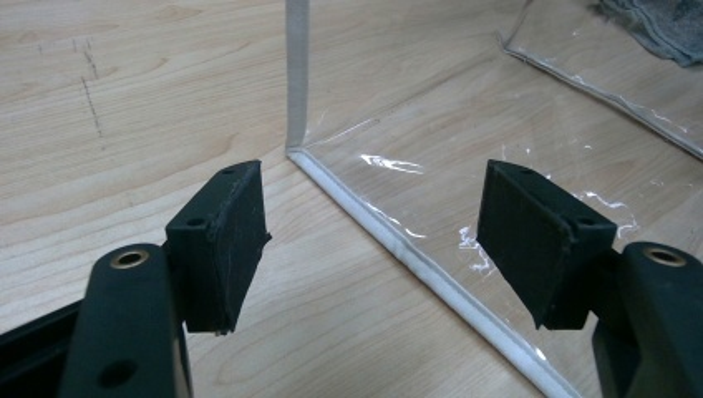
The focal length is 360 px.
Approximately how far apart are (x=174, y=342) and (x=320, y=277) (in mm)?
122

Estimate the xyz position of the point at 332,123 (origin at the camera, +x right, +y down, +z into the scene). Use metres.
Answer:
(-0.013, -0.051, 0.243)

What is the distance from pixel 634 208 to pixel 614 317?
20.7 cm

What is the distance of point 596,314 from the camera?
7.5 centimetres

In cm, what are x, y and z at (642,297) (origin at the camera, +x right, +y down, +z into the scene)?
(4.9, 1.7, 6.0)

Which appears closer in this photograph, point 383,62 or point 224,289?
point 224,289

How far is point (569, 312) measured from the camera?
3.12 inches

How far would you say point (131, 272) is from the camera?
0.07 m

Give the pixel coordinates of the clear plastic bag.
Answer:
(428, 196)

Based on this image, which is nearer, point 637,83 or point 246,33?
point 246,33

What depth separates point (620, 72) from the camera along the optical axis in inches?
13.30

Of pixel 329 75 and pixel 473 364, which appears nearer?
pixel 473 364

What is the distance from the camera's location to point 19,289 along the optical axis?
0.15 metres

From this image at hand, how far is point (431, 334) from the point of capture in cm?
16.4

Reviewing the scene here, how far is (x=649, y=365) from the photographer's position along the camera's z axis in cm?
5.4

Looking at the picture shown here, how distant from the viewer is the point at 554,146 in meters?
0.26

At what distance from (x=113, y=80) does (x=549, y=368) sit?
1.007ft

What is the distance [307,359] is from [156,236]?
0.10 meters
